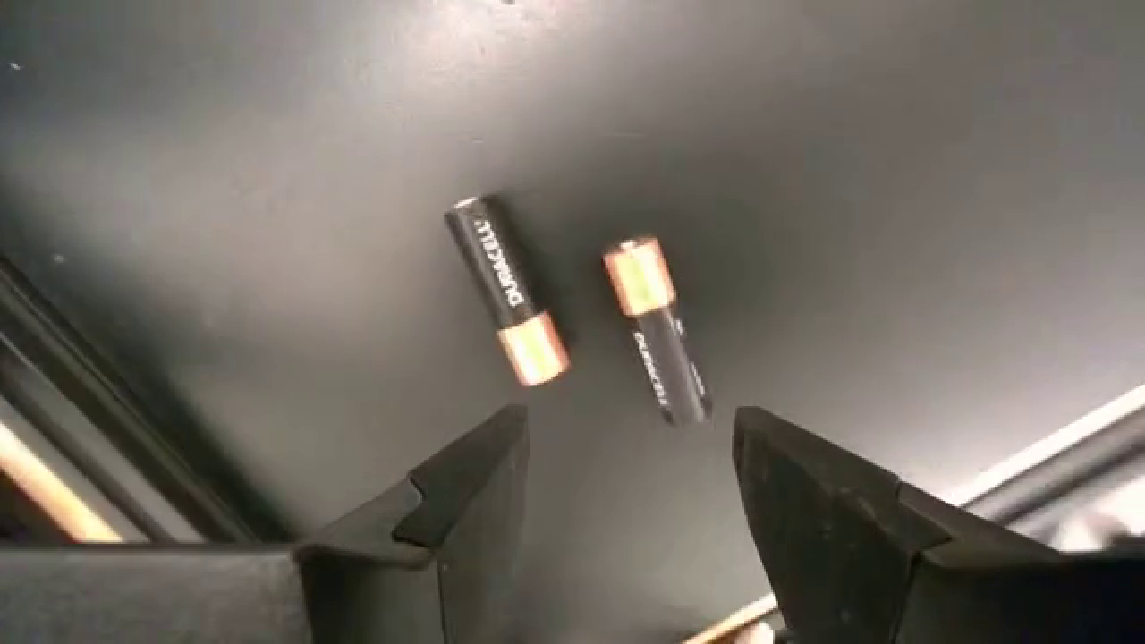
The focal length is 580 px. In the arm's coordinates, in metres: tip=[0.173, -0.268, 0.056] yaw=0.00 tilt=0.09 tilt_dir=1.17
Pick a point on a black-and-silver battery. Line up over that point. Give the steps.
Black-and-silver battery: pixel (634, 258)
Where the gripper would land: (605, 335)
Gap right in the picture ≈ 0.006 m
Gap up in the picture ≈ 0.025 m
Picture right, in the arm's axes = (cos(yaw), sin(yaw)) = (cos(0.00), sin(0.00)) = (1.000, 0.000)
Picture up, in the arm's axes = (-sin(yaw), cos(yaw)) = (0.000, 1.000)
Move = gap right × picture right + gap up × picture up = 0.006 × (1.000, 0.000) + 0.025 × (0.000, 1.000) = (0.006, 0.025) m
Goal = tip + move = (0.173, -0.268) + (0.006, 0.025) = (0.179, -0.243) m
Length of the move = √(0.006² + 0.025²) = 0.026 m
Already lined up (within 0.02 m)? 0.026 ≥ 0.02, so no
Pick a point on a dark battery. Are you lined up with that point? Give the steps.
Dark battery: pixel (526, 330)
Where the gripper would land: (605, 335)
Gap right in the picture ≈ -0.022 m
Gap up in the picture ≈ 0.005 m
Picture right, in the arm's axes = (cos(yaw), sin(yaw)) = (cos(0.00), sin(0.00)) = (1.000, 0.000)
Picture up, in the arm's axes = (-sin(yaw), cos(yaw)) = (0.000, 1.000)
Move = gap right × picture right + gap up × picture up = -0.022 × (1.000, 0.000) + 0.005 × (0.000, 1.000) = (-0.022, 0.005) m
Goal = tip + move = (0.173, -0.268) + (-0.022, 0.005) = (0.151, -0.263) m
Length of the move = √((-0.022)² + 0.005²) = 0.023 m
Lined up (within 0.02 m)? 0.023 ≥ 0.02, so no
